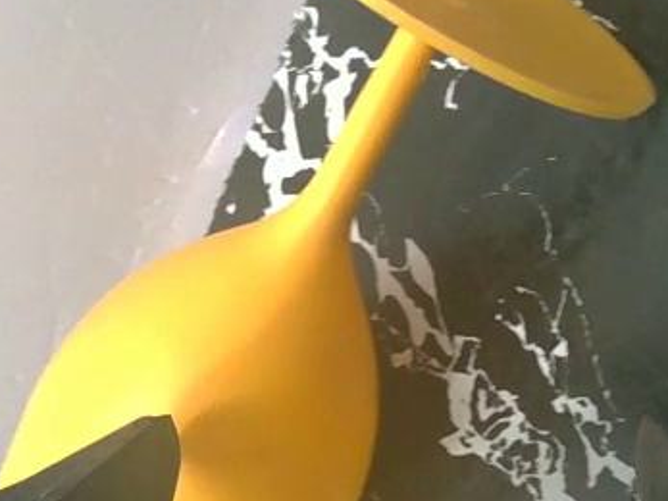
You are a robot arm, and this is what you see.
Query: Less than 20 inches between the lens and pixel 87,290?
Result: Yes.
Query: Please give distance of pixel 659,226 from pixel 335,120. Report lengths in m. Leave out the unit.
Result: 0.102
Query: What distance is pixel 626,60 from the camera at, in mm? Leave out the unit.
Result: 140
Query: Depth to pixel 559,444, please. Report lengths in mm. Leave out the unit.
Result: 165
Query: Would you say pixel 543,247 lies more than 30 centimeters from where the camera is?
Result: No.
